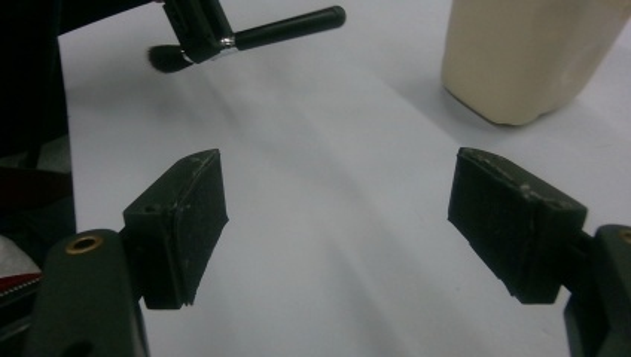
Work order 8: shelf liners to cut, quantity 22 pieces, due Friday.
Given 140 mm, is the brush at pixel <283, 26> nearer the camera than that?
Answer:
no
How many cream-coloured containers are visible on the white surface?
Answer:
There is one cream-coloured container.
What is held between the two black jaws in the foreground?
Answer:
Nothing at all
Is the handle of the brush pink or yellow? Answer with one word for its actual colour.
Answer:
Black
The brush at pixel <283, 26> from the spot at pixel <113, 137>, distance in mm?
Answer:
196 mm
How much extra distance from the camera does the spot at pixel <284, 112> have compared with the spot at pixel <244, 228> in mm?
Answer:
67 mm
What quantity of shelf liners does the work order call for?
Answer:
The work order calls for 22 pieces.
